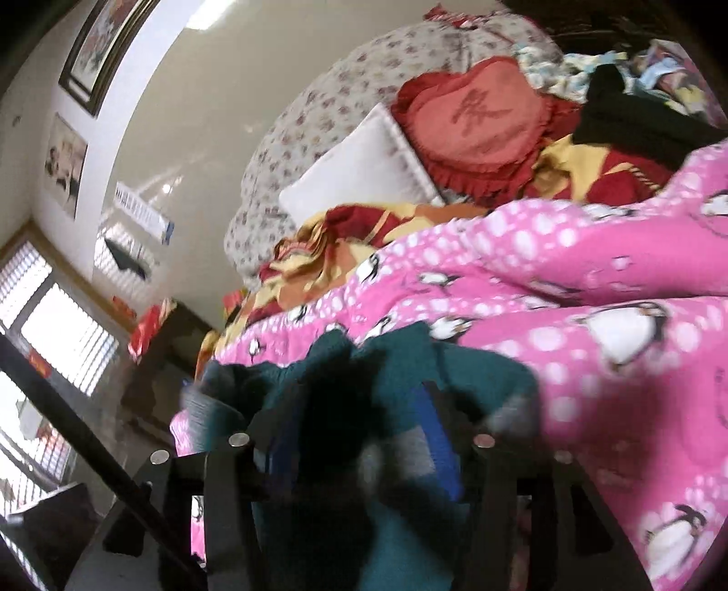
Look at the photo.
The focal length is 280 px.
Q: the depth at the spot at pixel x=240, y=141? (in meters)
A: Approximately 0.917 metres.
Q: Quick sanity check: the spot at pixel x=382, y=264 more than 0.2 metres out from the camera? True or false?
A: true
Q: I need to know: is the spot at pixel x=158, y=400 over 2.2 metres from the camera? True or false?
A: false
Q: Kindly provide the distance between the spot at pixel x=382, y=264 and the spot at pixel x=240, y=141. (in meters)
A: Best guess: 0.984 metres.
Q: Can you tell me which is farther away, the spot at pixel x=310, y=99 or the spot at pixel x=280, y=440?
A: The spot at pixel x=310, y=99 is the more distant one.
Q: Give me the depth of the spot at pixel x=573, y=325. (in meters)
A: Roughly 0.118 metres.
